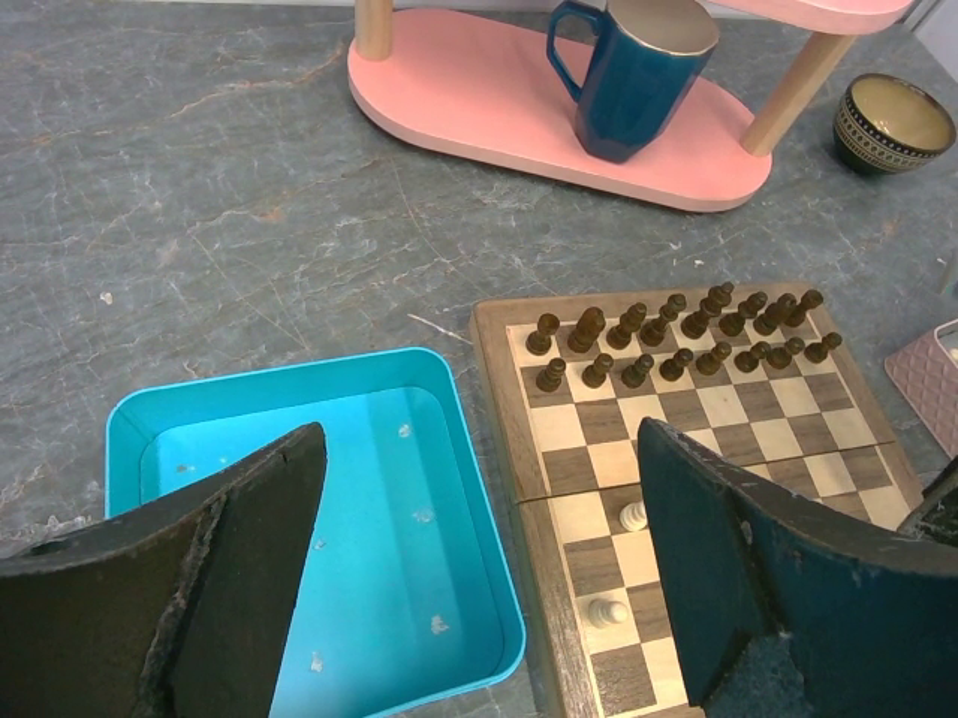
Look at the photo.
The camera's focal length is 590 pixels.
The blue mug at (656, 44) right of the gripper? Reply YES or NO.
YES

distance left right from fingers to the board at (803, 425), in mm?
Roughly 225 mm right for the board at (803, 425).

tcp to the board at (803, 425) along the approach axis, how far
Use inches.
About 5.8 in, forward only.

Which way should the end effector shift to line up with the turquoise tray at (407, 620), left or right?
Confirmed: left.

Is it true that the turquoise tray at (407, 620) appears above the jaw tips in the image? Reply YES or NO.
NO.

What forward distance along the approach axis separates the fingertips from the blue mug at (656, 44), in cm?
34.0 cm along the approach axis.

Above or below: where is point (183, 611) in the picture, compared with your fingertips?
In the picture, point (183, 611) is below the fingertips.

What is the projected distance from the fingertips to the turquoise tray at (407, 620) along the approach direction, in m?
0.019 m in the pointing direction.

